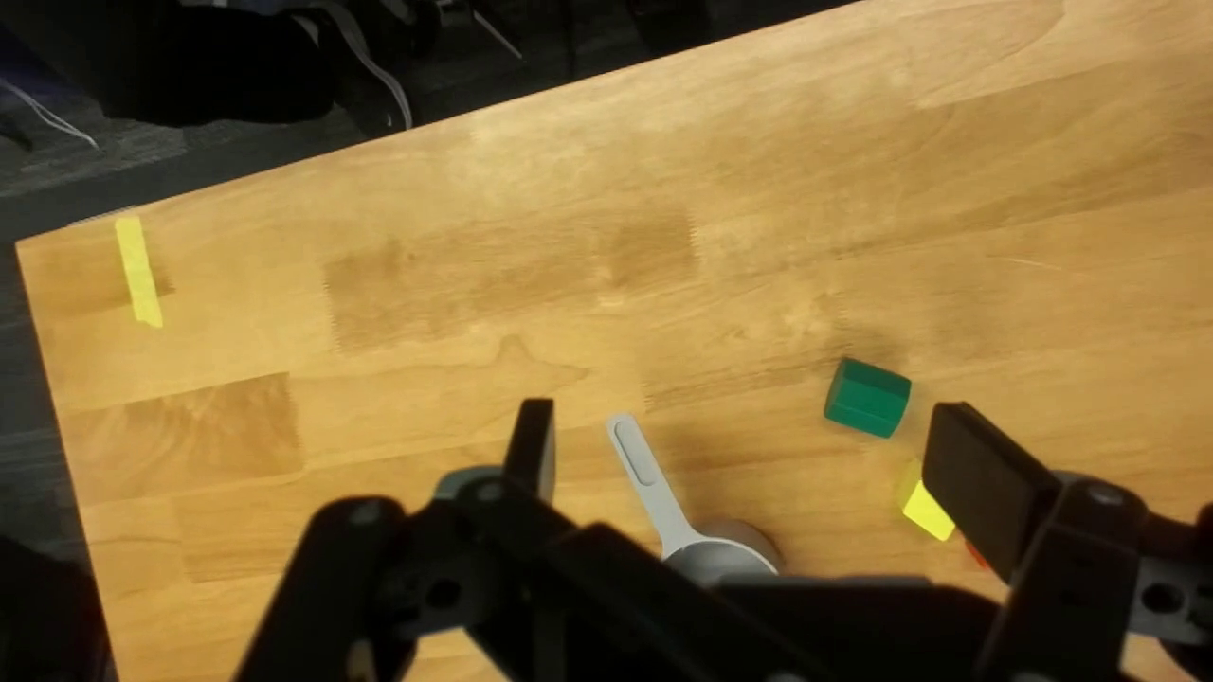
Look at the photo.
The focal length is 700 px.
Q: What width must the gripper clear to close on the green block at (869,391)?
A: 41 millimeters.
Q: From the camera, how far is the green block at (869,391)?
A: 392 millimeters.
